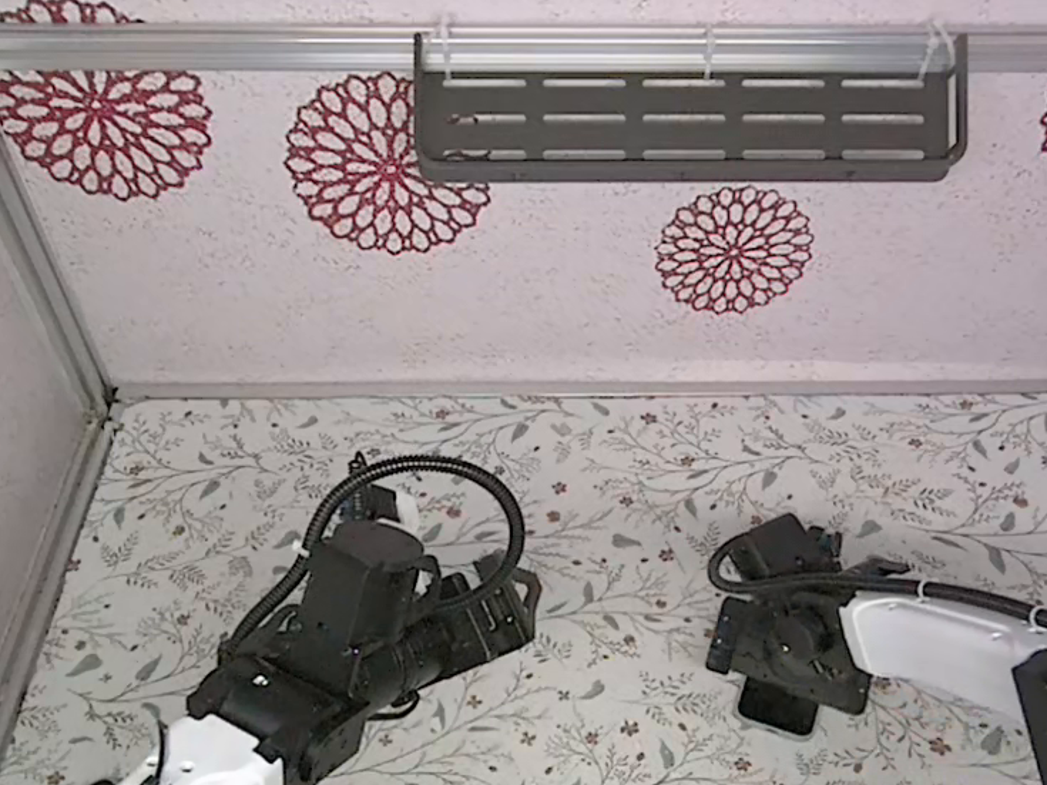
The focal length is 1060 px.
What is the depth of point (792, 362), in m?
1.271
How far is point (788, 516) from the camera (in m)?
0.819
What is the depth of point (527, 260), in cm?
114.5
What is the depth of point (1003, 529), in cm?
111.3
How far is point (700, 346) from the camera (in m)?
1.249
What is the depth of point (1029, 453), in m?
1.183
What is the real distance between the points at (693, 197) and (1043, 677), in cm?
70.0
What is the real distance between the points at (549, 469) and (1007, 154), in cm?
56.5
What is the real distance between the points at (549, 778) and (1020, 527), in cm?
57.1
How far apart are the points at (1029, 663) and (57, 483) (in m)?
1.057
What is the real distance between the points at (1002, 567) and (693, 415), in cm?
36.7
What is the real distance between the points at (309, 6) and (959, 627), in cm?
74.4
